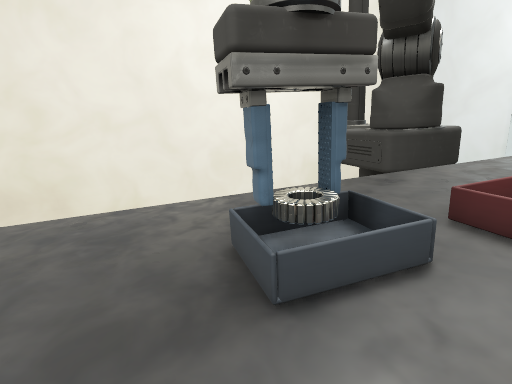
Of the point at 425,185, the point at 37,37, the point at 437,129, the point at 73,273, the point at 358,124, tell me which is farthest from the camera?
the point at 37,37

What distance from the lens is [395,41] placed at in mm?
613

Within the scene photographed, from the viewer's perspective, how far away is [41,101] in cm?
207.0

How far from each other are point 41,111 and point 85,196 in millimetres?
680

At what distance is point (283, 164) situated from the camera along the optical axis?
9.234ft

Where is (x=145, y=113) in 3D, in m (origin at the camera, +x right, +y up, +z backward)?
(-0.885, 0.629, -2.312)

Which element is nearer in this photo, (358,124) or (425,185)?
(425,185)

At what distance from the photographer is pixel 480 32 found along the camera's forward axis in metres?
2.187

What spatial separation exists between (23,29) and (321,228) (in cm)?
260.1

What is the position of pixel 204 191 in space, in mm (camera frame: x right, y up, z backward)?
(-466, 5, -2610)

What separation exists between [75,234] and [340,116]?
0.971 feet

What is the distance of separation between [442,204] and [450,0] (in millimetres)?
2909

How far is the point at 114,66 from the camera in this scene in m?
2.172

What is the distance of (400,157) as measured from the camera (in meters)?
0.612

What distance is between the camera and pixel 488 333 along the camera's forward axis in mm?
146

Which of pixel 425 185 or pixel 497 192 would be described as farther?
pixel 425 185

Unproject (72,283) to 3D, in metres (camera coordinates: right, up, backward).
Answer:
(-0.137, -0.068, -0.215)

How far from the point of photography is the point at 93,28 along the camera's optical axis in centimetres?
207.9

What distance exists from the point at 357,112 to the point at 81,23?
2187mm

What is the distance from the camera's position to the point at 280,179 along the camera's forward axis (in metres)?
2.839

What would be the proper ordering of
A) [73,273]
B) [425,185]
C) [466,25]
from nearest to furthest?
[73,273] → [425,185] → [466,25]

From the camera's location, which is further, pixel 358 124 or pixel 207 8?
pixel 207 8

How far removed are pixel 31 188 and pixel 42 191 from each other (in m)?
0.072
